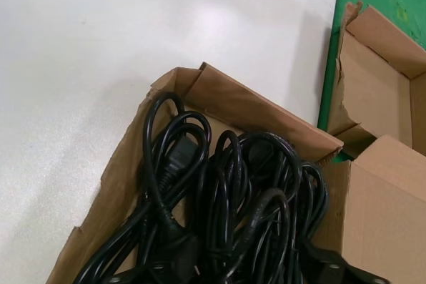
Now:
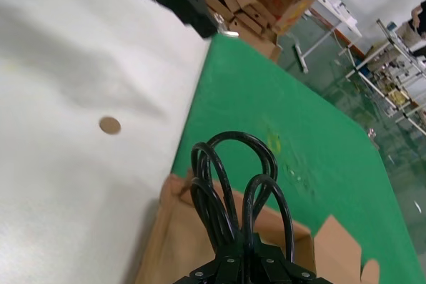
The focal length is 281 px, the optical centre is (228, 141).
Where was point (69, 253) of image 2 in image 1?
[293, 41]
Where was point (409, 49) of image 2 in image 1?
out of view
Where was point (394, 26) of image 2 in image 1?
out of view
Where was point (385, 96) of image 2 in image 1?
out of view
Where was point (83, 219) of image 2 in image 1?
[295, 26]
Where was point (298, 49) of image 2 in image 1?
out of view
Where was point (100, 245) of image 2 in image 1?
[305, 42]
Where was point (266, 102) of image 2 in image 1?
out of view
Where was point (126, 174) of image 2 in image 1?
[311, 9]
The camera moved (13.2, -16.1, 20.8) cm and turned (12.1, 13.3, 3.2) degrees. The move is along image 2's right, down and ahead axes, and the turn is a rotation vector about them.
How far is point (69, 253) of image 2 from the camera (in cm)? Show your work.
In image 1: (293, 41)
Lens distortion: small
Corrected for the turn = (293, 41) rotated by (-12.1, -13.3, -3.2) degrees = (221, 104)
Shift in x = 221 - 69 = 152 px
Pixels from centre = 221 - 228 = -7 px
Depth = (focal length * move right - pixels from centre * move ahead) / shift = (281 * 13.2 - (-7) * 20.8) / 152 = (3709.2 - (-145.6)) / 152 = 3854.8 / 152 = 25.4 cm
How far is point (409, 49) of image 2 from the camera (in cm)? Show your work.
In image 1: out of view, so can't triangulate
Depth by eye ≈ 403.5 cm
